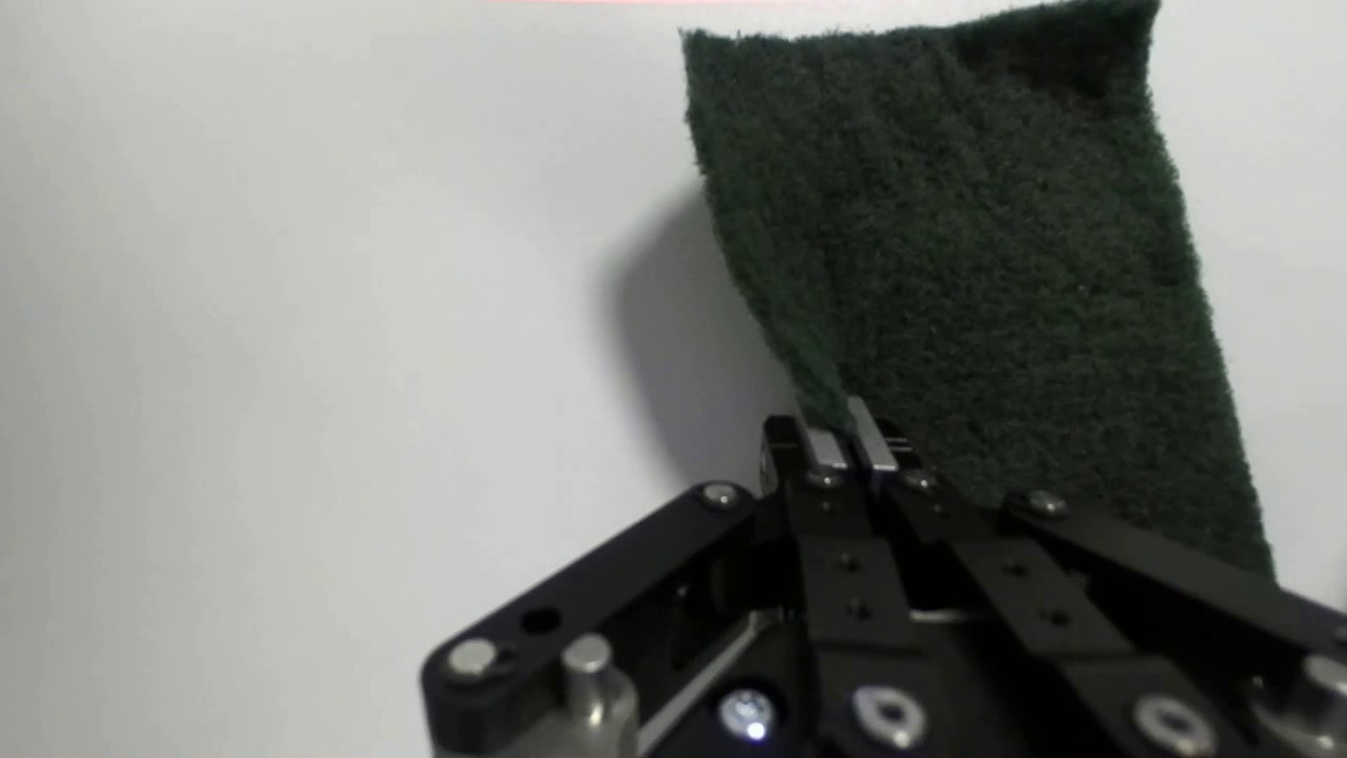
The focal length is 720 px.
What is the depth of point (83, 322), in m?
0.187
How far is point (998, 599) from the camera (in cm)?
9.0
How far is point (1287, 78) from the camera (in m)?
0.174
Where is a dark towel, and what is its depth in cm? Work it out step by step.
Location: (994, 253)
Edge pixels: (770, 346), (1196, 258)
Apparent size = √((1196 - 770)² + (346 - 258)²) = 435 px
True size ≈ 9.9 cm
Distance from the camera = focal length · true size / apparent size = 720 · 9.9 / 435 = 16.4 cm
